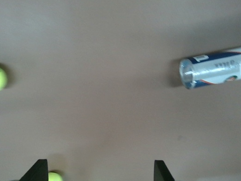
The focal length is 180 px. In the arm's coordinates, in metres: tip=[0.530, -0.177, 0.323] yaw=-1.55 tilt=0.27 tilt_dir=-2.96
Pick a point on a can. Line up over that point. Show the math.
Can: at (222, 66)
Going straight down, the gripper lands at: (102, 82)
Error right in the image ≈ 0.279 m
Error up in the image ≈ 0.045 m
Image right, in the arm's axes = (cos(yaw), sin(yaw)) = (cos(-1.55), sin(-1.55)) = (0.021, -1.000)
Image up, in the arm's axes = (-sin(yaw), cos(yaw)) = (1.000, 0.021)
Move = error right * image right + error up * image up = 0.279 * (0.021, -1.000) + 0.045 * (1.000, 0.021) = (0.051, -0.278) m
New position = tip + move = (0.530, -0.177) + (0.051, -0.278) = (0.581, -0.455) m
Distance to move = sqrt(0.051^2 + (-0.278)^2) = 0.283 m
Lined up before moving (within 0.02 m)? 0.283 >= 0.02, so no
